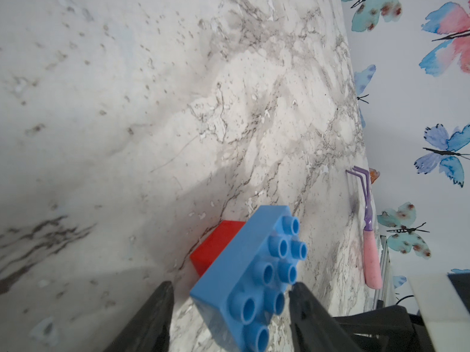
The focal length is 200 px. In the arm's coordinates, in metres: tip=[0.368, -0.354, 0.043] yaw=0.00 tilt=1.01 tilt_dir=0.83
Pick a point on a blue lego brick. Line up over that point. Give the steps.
Blue lego brick: at (236, 294)
Where the gripper would land: (230, 290)
Offset right in the image ≈ -0.014 m, ignoring height (the point only appears right of the landing spot because of the viewpoint)
Offset up in the image ≈ 0.005 m
Image right, in the arm's axes = (cos(yaw), sin(yaw)) = (cos(0.00), sin(0.00)) = (1.000, 0.000)
Image up, in the arm's axes = (-sin(yaw), cos(yaw)) = (0.000, 1.000)
Move = offset right * image right + offset up * image up = -0.014 * (1.000, 0.000) + 0.005 * (0.000, 1.000) = (-0.014, 0.005) m
New position = tip + move = (0.368, -0.354) + (-0.014, 0.005) = (0.354, -0.349) m
Length of the move = sqrt((-0.014)^2 + 0.005^2) = 0.015 m
Lined up before moving (within 0.02 m)? 0.015 < 0.02, so yes
